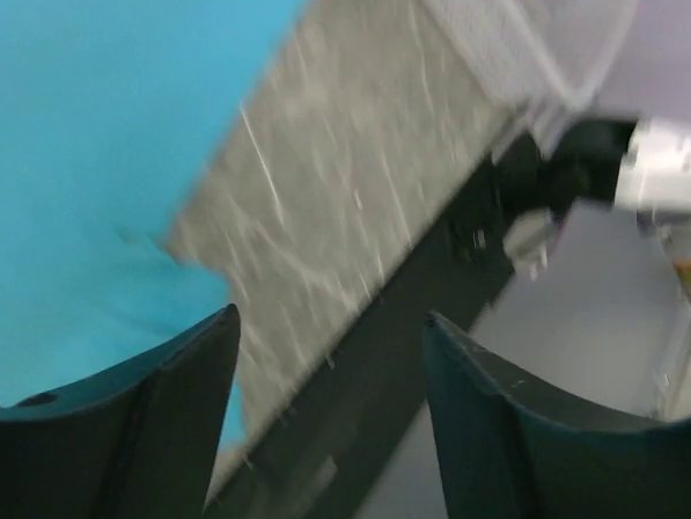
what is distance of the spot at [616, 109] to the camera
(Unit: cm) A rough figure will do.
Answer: 69 cm
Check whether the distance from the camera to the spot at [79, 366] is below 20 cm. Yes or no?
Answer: no
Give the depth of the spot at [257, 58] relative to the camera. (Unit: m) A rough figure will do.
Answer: 0.38 m
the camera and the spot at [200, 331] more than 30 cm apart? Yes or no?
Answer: no
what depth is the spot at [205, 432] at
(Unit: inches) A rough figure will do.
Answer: 5 in
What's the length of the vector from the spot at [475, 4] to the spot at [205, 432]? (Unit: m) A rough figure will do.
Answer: 0.48 m
